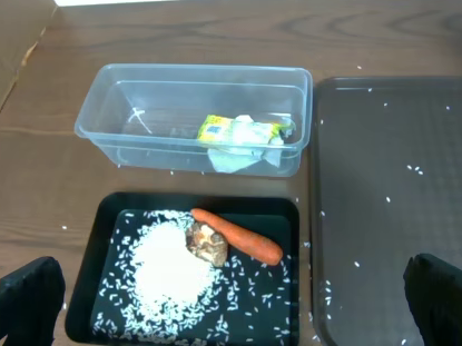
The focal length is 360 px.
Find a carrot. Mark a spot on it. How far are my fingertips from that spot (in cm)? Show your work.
Where the fingertips would meet: at (231, 273), depth: about 9.5 cm
Carrot: at (244, 239), depth: about 45.7 cm
Ahead = object depth - fingertip depth = 45.7 - 9.5 = 36.2 cm
Right of the fingertips: about 1.2 cm
Down from the fingertips: about 8.5 cm
Total distance = sqrt(ahead^2 + right^2 + down^2) = sqrt(36.2^2 + 1.2^2 + 8.5^2) = 37.2 cm
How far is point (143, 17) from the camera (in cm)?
76.5
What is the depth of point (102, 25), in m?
0.77
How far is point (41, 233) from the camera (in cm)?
52.5
